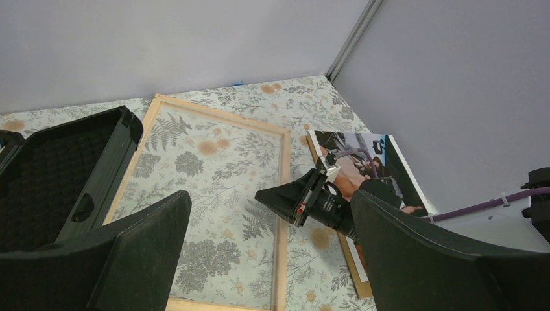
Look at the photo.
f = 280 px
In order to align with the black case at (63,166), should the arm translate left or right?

Pretty sure it's left.

